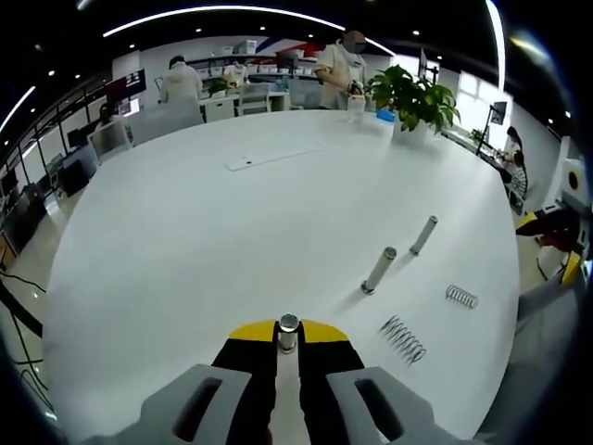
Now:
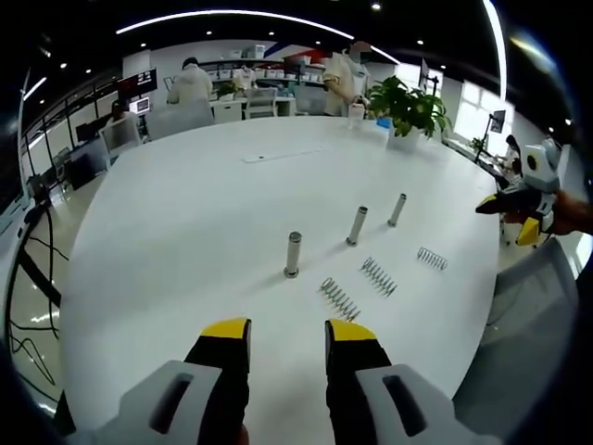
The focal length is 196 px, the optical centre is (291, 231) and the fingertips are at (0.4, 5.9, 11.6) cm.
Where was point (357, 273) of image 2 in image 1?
[375, 336]
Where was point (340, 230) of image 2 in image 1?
[348, 258]
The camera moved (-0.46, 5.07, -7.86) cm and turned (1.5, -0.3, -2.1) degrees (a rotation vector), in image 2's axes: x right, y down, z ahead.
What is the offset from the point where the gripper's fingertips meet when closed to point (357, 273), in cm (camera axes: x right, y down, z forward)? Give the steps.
In image 1: (375, 336)
Lens distortion: too large to triangulate
Depth: about 22.8 cm
Right of the camera: about 8.0 cm
Down from the camera: about 5.2 cm
Offset = (right, down, depth) - fingertips = (8.0, 5.2, 22.8) - (0.4, 5.9, 11.6) = (7.6, -0.7, 11.2) cm
Is that point where the fingertips would close? no
